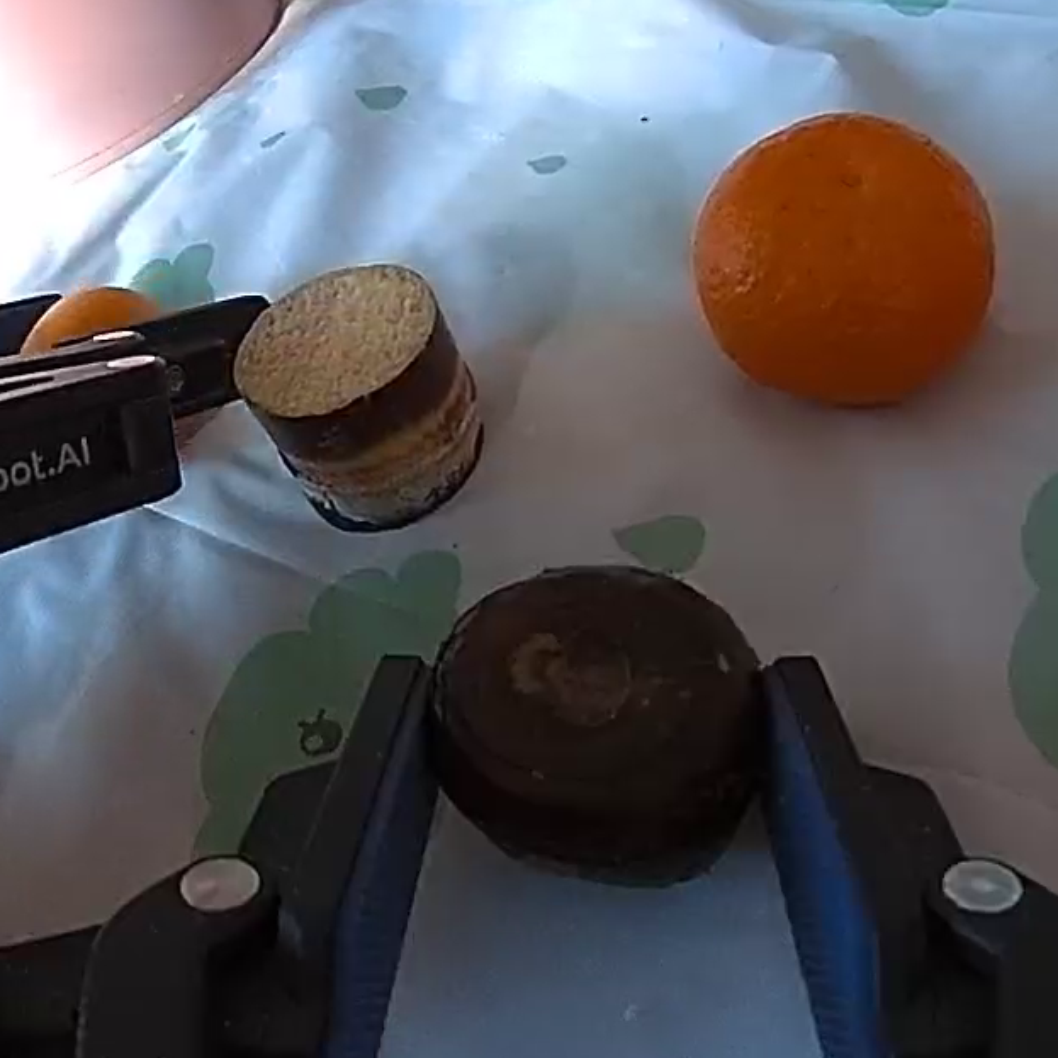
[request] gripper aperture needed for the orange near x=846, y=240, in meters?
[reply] Probably around 0.045m.
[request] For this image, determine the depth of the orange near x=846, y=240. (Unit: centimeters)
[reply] I'd say 14.2cm.
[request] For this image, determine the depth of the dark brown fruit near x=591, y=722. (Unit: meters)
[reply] 0.107m.
